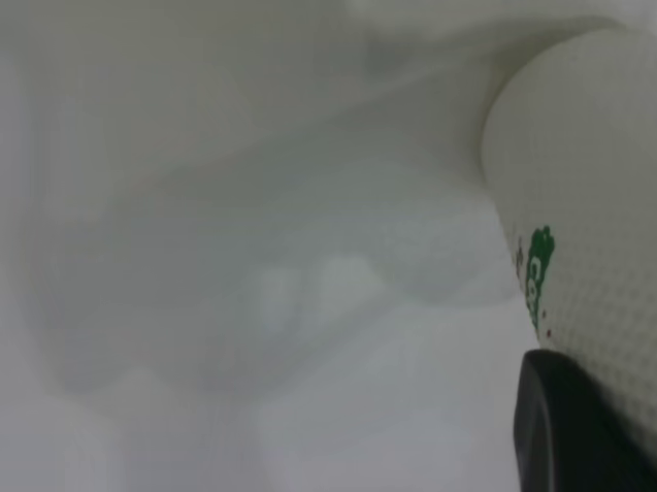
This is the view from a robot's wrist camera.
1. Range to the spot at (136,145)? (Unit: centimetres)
about 17cm
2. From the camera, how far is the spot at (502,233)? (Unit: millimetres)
about 216mm
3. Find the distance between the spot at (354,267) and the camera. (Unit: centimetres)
about 21cm
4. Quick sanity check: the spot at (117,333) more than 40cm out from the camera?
no
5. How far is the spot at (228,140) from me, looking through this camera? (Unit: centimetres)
about 18cm
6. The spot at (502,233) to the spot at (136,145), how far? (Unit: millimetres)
about 122mm
